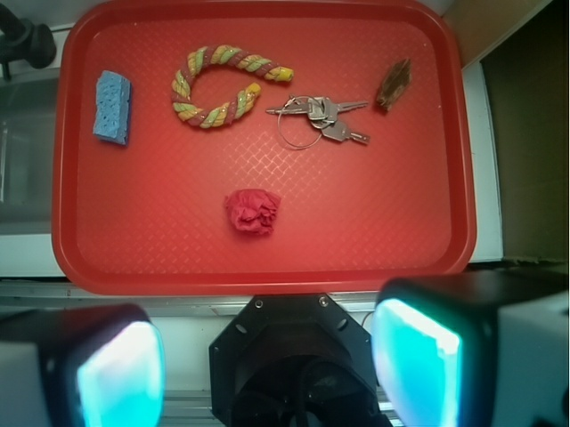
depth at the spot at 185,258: 277 mm
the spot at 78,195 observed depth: 279 mm
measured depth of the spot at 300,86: 291 mm
